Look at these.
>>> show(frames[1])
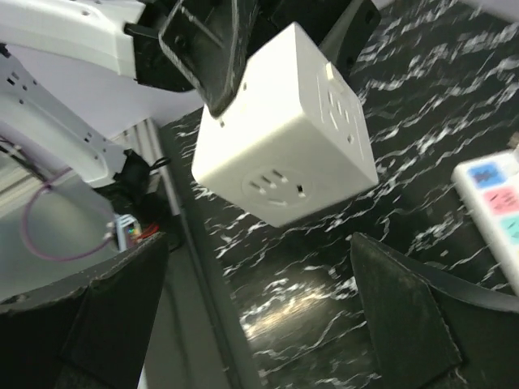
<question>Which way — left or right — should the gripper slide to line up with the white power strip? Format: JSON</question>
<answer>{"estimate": "right"}</answer>
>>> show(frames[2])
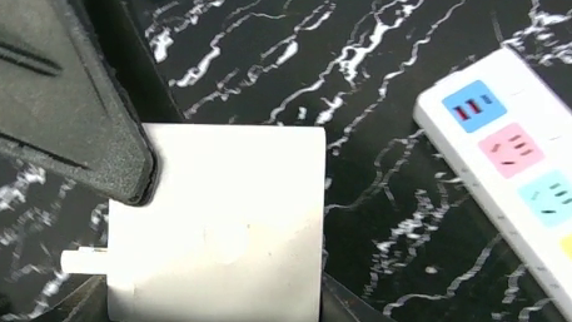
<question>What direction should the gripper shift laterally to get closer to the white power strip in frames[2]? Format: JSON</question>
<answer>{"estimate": "right"}</answer>
